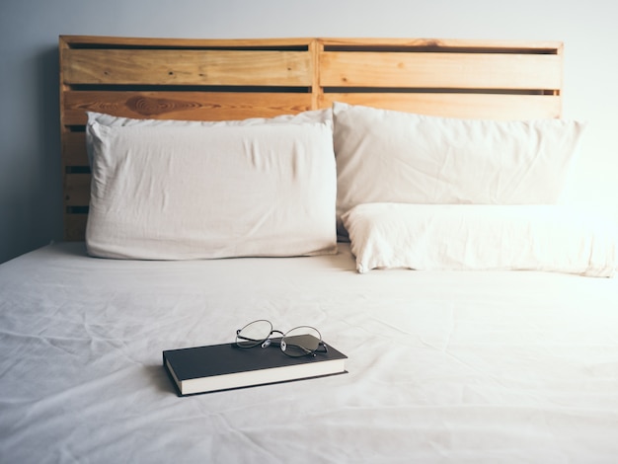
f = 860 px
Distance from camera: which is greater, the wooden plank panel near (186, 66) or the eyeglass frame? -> the wooden plank panel
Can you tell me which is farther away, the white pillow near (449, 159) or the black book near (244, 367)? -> the white pillow
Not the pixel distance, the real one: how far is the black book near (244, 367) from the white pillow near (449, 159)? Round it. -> approx. 3 feet
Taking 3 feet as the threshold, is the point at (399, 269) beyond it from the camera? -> yes
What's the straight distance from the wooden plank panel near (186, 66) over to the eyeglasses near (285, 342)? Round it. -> approx. 4 feet
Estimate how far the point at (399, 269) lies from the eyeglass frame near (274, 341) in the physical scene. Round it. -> approx. 2 feet
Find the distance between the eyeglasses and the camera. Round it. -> approx. 4 feet
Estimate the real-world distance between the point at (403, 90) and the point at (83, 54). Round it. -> approx. 3 feet
